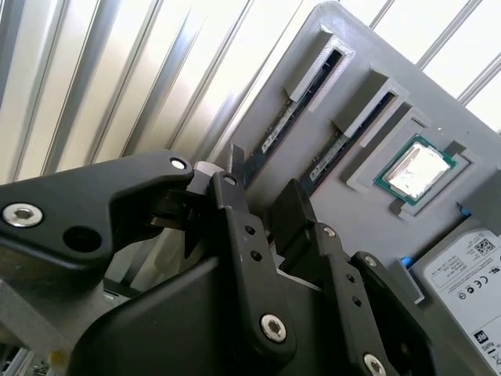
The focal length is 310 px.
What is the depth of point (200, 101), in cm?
18.4
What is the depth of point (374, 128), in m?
0.164
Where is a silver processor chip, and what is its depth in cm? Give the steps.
Position in the image: (421, 166)
Edge pixels: (397, 190), (436, 151)
Span in the image = sqrt((436 - 397)^2 + (190 - 151)^2) = 55 px
Physical span ≈ 3.2 cm
Depth = focal length * physical span / span in the image = 310 * 3.2 / 55 = 18.0 cm
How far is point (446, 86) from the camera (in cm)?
18.3
